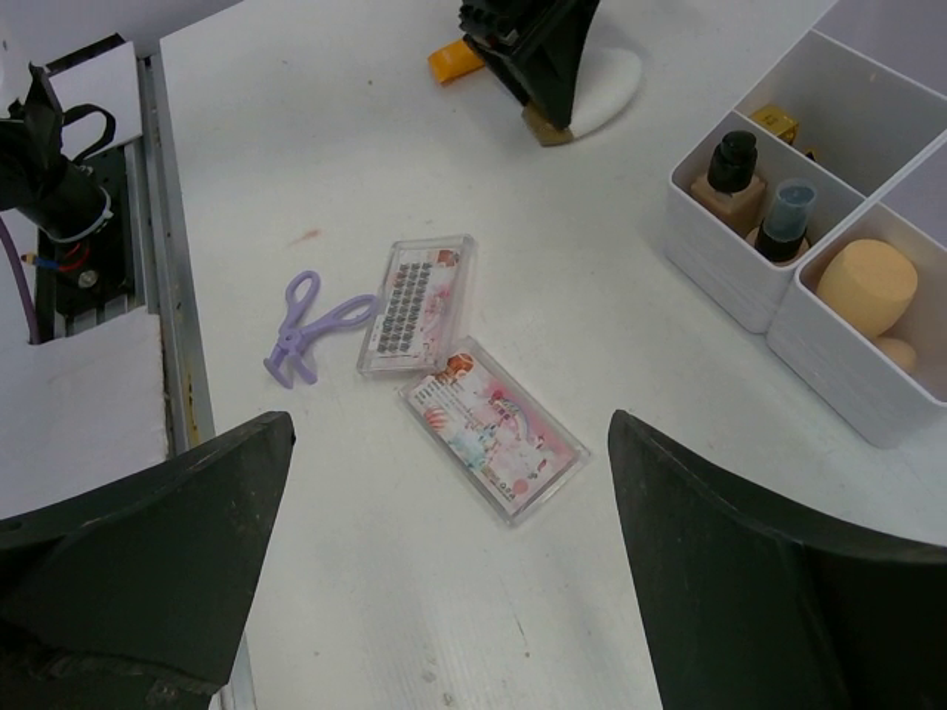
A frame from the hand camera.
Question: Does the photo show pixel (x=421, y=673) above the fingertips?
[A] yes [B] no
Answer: B

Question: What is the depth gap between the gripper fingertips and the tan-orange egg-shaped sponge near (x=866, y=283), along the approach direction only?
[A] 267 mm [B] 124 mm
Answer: B

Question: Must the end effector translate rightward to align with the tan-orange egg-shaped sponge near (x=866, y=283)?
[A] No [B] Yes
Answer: B

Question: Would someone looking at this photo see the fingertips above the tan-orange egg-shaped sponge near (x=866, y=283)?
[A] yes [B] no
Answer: B

